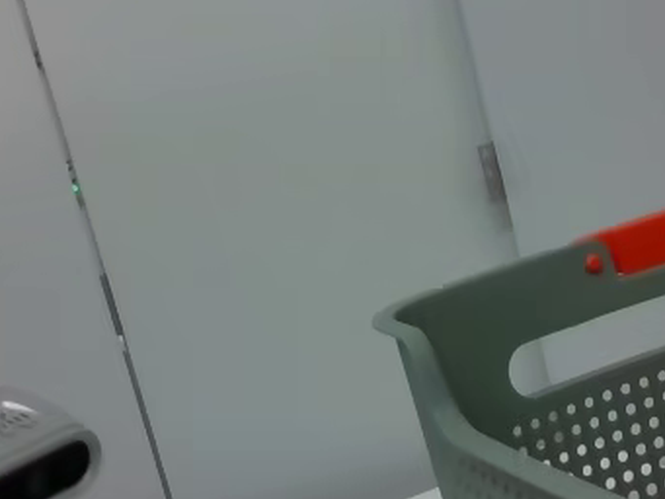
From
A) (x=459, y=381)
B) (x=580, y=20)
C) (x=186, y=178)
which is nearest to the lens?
(x=459, y=381)

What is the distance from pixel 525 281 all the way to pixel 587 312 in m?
0.04

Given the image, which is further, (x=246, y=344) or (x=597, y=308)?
(x=246, y=344)

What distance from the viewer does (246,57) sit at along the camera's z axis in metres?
0.84

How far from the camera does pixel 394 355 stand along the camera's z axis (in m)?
0.89

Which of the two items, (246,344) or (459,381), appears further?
(246,344)

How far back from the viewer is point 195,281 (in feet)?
2.79

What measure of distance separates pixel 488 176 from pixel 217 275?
0.21 meters

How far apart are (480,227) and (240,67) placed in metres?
0.21

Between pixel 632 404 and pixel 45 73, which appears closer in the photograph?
pixel 632 404

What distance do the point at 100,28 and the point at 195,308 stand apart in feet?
0.68

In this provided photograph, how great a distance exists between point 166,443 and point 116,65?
0.27 meters

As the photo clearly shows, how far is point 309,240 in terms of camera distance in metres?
0.86

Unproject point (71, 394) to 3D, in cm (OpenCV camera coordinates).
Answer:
(-18.6, 10.3, 84.1)

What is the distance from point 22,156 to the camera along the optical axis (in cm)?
81.6

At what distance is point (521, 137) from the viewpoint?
0.84m

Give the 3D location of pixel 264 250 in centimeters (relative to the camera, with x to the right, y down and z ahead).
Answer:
(-5.0, 0.1, 85.9)

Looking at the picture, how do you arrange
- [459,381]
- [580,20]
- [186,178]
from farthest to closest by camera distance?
[186,178], [580,20], [459,381]

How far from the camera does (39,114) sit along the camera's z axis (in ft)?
2.68

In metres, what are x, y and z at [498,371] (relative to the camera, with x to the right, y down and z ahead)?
(0.077, 0.056, 0.546)

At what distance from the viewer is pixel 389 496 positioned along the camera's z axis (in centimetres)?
89.8

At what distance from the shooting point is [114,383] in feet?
2.78

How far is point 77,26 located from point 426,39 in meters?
0.25
